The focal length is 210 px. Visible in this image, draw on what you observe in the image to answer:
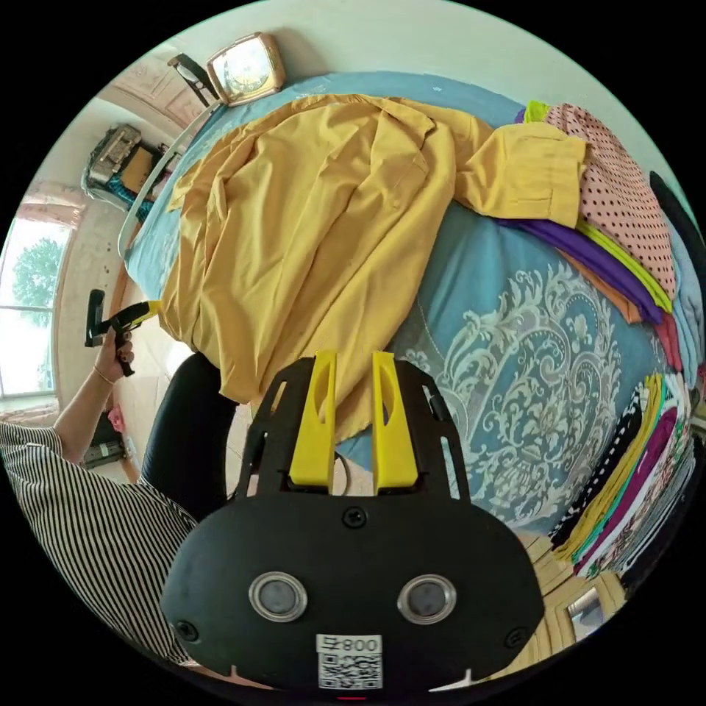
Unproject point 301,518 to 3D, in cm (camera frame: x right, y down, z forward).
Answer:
(-1.4, 4.1, 4.3)

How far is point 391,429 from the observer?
2.94 inches

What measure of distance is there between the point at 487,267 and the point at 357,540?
0.216m

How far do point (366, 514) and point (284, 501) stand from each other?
0.073 ft

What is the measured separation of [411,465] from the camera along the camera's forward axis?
0.063m

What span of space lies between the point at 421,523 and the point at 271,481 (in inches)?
1.84

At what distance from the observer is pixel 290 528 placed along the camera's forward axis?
0.041m

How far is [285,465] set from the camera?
61mm

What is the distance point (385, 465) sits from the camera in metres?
0.063

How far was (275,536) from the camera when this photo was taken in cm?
3.8

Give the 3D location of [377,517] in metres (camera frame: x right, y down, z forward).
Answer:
(0.006, 0.041, 0.044)

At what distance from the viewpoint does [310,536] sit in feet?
0.129

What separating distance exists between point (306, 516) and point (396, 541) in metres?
0.024

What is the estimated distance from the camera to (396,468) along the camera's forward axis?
63 millimetres

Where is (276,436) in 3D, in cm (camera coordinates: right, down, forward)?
(-2.9, 2.8, 6.9)

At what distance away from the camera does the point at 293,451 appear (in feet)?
0.215

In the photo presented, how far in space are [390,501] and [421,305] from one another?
17.1 centimetres
